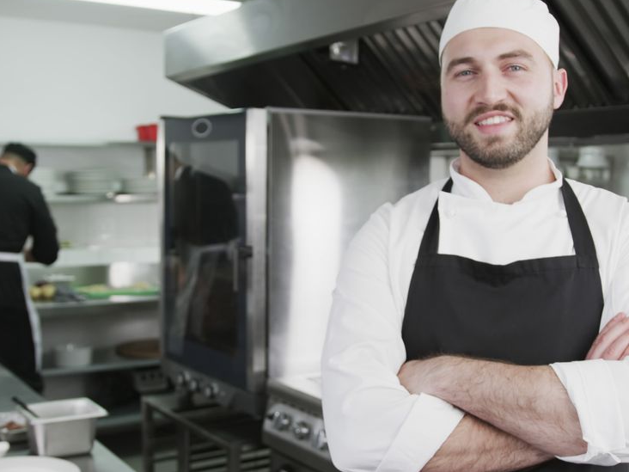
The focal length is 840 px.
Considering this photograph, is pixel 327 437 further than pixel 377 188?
No

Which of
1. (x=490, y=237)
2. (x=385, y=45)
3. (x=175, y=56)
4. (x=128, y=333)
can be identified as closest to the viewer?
(x=490, y=237)

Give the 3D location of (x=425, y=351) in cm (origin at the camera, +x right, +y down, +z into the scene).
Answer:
(22, 23, 167)

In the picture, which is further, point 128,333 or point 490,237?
point 128,333

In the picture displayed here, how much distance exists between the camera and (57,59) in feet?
21.1

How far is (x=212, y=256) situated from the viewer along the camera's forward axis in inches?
130

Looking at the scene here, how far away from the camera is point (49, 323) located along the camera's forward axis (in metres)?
5.93

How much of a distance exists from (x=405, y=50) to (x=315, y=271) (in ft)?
2.87

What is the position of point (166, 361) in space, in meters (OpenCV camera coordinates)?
(-0.66, 0.56, 3.72)

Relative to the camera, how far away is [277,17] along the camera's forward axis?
2.99m

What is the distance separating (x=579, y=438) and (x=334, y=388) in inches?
18.0

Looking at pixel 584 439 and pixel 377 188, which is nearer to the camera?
pixel 584 439

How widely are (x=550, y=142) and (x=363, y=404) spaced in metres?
1.67

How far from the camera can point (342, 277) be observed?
1.72m

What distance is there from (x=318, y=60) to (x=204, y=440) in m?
1.59

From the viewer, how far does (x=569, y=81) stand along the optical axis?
103 inches

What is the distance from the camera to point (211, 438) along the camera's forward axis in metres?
3.18

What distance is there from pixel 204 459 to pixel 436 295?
6.83 ft

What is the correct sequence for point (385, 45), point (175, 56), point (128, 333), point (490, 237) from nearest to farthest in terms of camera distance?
point (490, 237) → point (385, 45) → point (175, 56) → point (128, 333)

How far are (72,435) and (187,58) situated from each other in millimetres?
1967

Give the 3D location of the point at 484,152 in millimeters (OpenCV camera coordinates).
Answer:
(332, -163, 1629)

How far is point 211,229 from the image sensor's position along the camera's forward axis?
10.9 ft

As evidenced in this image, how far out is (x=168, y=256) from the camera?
3.66 meters
